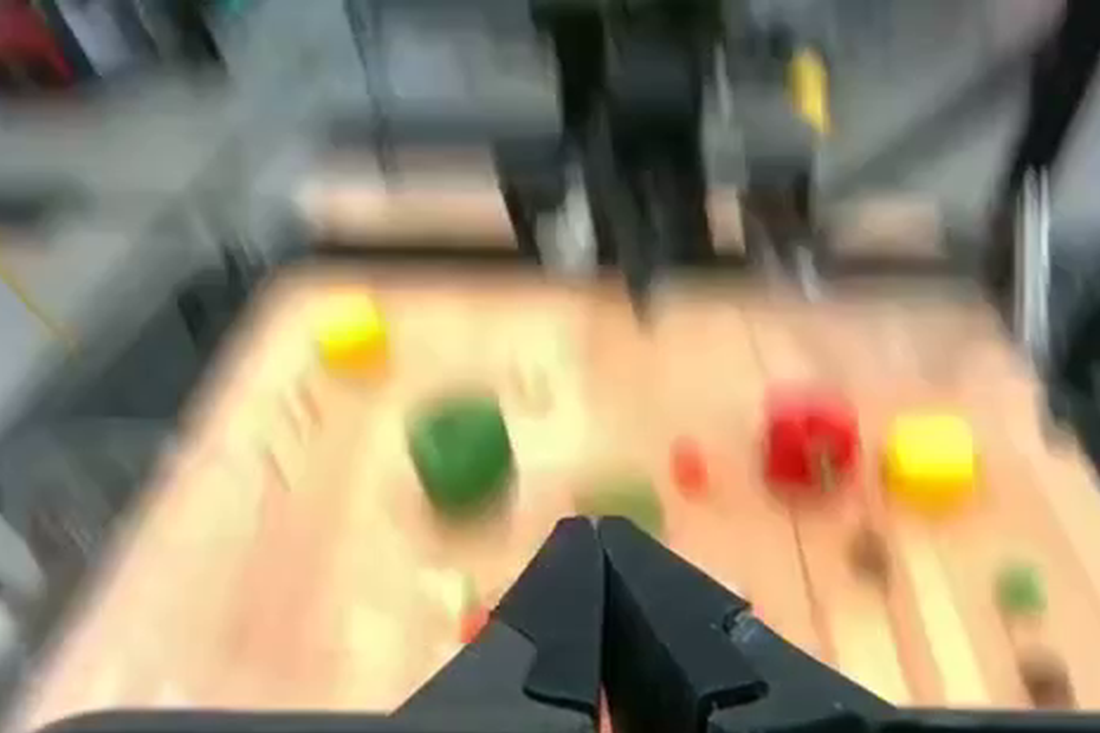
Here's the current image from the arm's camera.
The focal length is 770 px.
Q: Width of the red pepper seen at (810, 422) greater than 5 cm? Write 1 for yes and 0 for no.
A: 1
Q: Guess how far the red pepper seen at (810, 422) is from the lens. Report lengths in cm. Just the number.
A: 53.4
